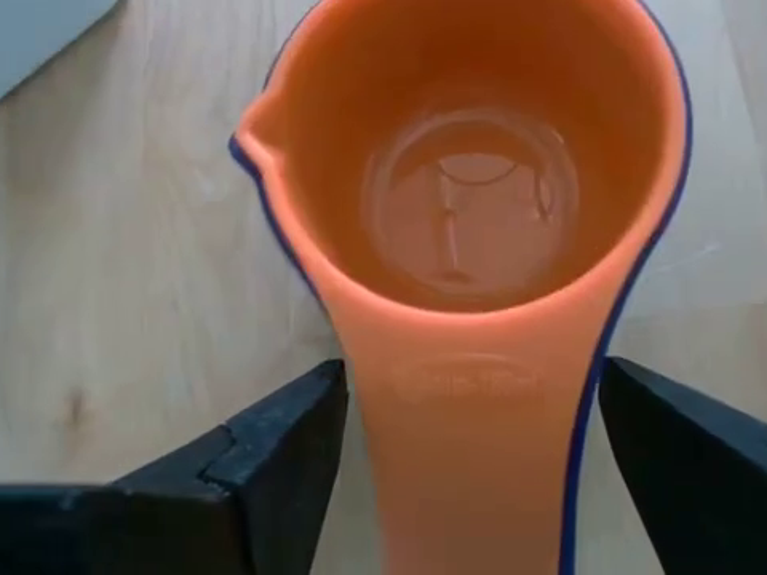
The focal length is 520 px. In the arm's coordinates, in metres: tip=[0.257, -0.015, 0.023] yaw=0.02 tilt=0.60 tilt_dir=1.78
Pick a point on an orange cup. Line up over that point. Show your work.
Orange cup: at (462, 136)
Going straight down, the gripper lands at: (471, 377)
Offset right in the picture ~ -0.001 m
Offset up in the picture ~ 0.061 m
Picture right, in the arm's axes = (cos(yaw), sin(yaw)) = (cos(0.02), sin(0.02)) = (1.000, 0.020)
Picture up, in the arm's axes = (-sin(yaw), cos(yaw)) = (-0.020, 1.000)
Move = offset right * picture right + offset up * picture up = -0.001 * (1.000, 0.020) + 0.061 * (-0.020, 1.000) = (-0.002, 0.061) m
New position = tip + move = (0.257, -0.015) + (-0.002, 0.061) = (0.255, 0.046) m
Distance to move = sqrt((-0.002)**2 + 0.061**2) = 0.061 m
Lined up already (within 0.02 m)? 0.061 >= 0.02, so no
